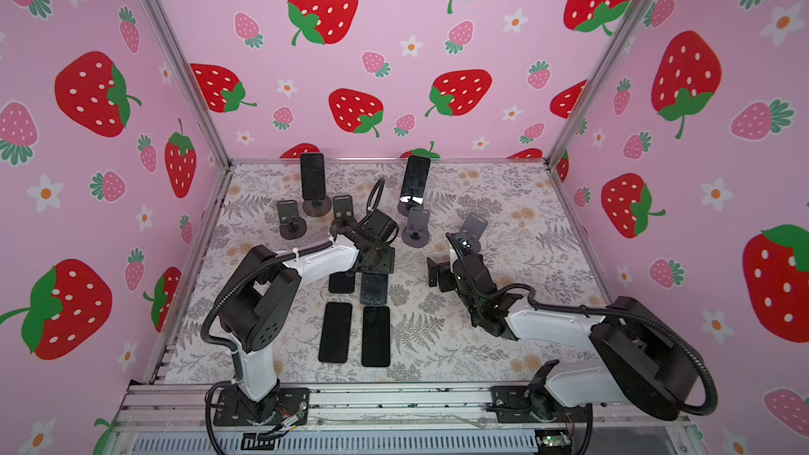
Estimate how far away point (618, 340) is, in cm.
45.0
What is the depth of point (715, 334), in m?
0.68
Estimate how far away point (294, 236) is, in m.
1.04
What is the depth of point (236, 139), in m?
1.19
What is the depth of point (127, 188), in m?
0.77
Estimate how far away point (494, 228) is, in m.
1.06
